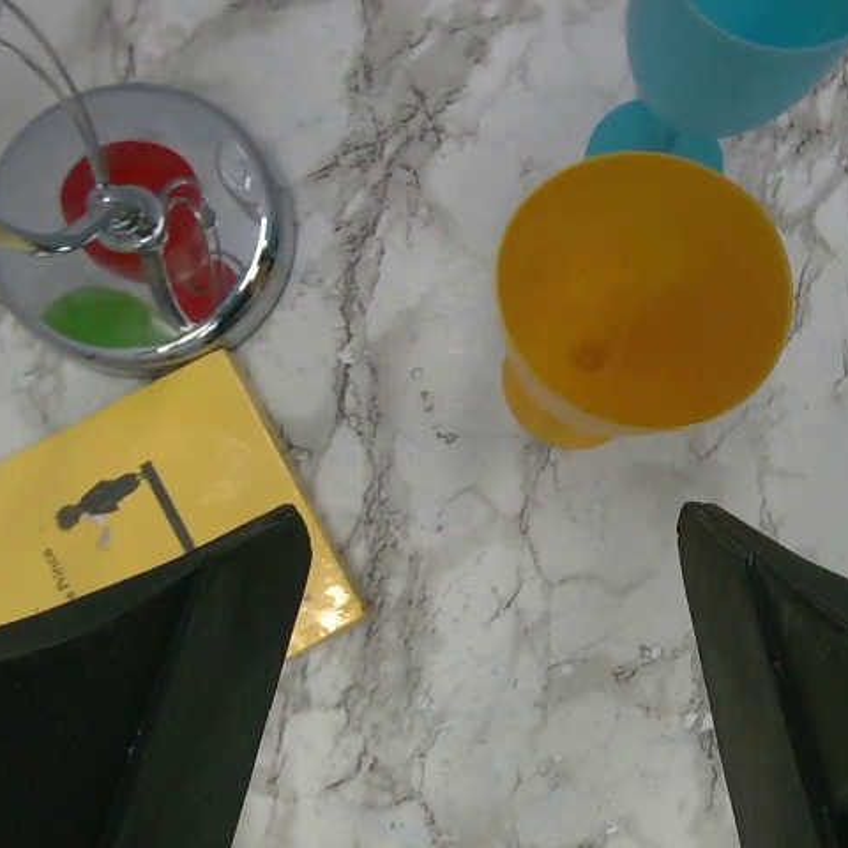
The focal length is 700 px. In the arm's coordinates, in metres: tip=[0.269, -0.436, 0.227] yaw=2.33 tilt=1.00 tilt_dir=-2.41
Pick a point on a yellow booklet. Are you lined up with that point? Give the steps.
Yellow booklet: pixel (179, 463)
Spot straight below the gripper: (490, 521)
Error right in the image ≈ -0.151 m
Error up in the image ≈ 0.027 m
Image right, in the arm's axes = (cos(yaw), sin(yaw)) = (cos(2.33), sin(2.33)) = (-0.688, 0.725)
Image up, in the arm's axes = (-sin(yaw), cos(yaw)) = (-0.725, -0.688)
Move = error right * image right + error up * image up = -0.151 * (-0.688, 0.725) + 0.027 * (-0.725, -0.688) = (0.084, -0.128) m
New position = tip + move = (0.269, -0.436) + (0.084, -0.128) = (0.353, -0.564) m
Length of the move = sqrt(0.084^2 + (-0.128)^2) = 0.153 m
Lined up (within 0.02 m)? 0.153 >= 0.02, so no
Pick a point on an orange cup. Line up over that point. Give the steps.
Orange cup: pixel (647, 292)
Spot straight below the gripper: (490, 521)
Error right in the image ≈ 0.057 m
Error up in the image ≈ 0.083 m
Image right, in the arm's axes = (cos(yaw), sin(yaw)) = (cos(2.33), sin(2.33)) = (-0.688, 0.725)
Image up, in the arm's axes = (-sin(yaw), cos(yaw)) = (-0.725, -0.688)
Move = error right * image right + error up * image up = 0.057 * (-0.688, 0.725) + 0.083 * (-0.725, -0.688) = (-0.099, -0.016) m
New position = tip + move = (0.269, -0.436) + (-0.099, -0.016) = (0.170, -0.452) m
Length of the move = sqrt((-0.099)^2 + (-0.016)^2) = 0.100 m
Lined up to begin with (within 0.02 m)? 0.100 >= 0.02, so no
